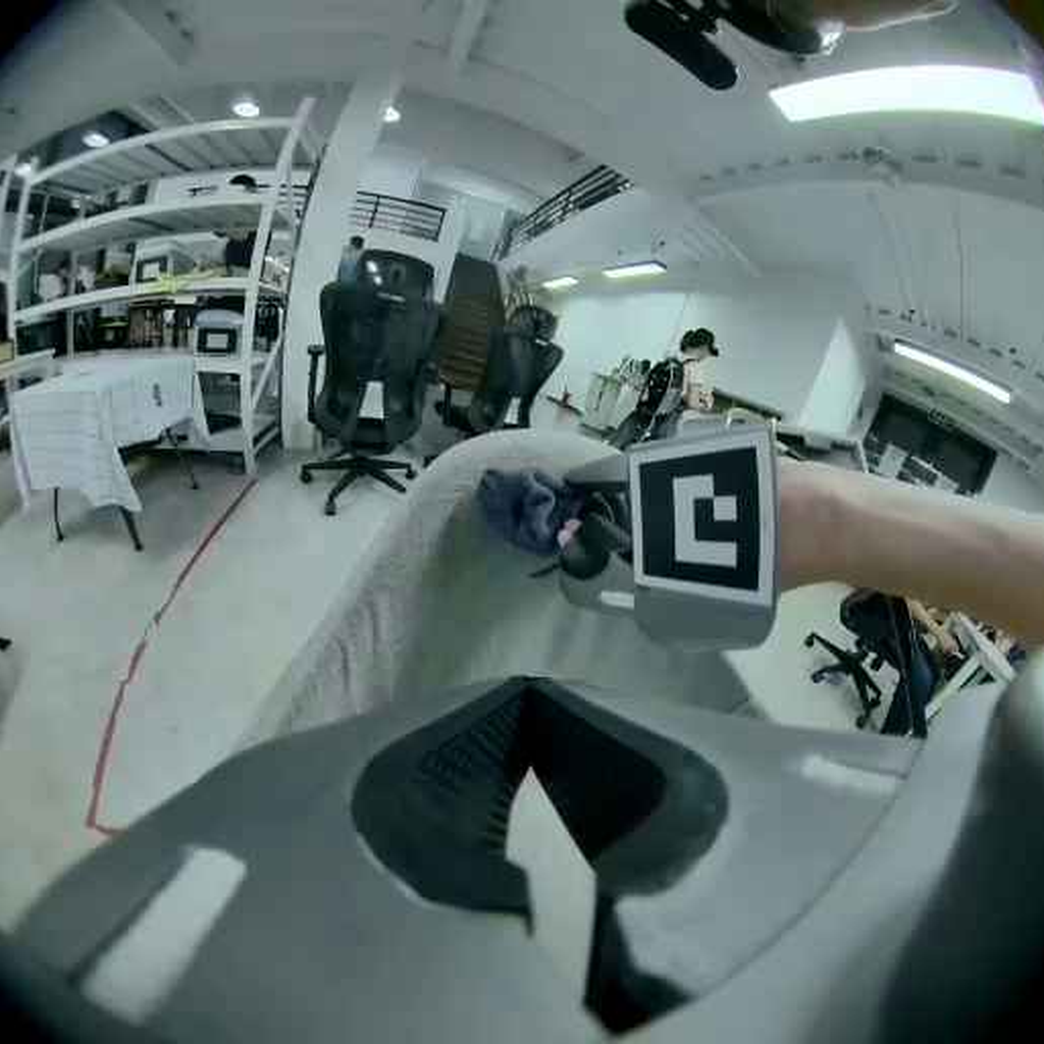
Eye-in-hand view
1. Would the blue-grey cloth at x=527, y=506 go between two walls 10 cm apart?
yes
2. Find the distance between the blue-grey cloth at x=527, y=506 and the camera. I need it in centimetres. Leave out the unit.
22
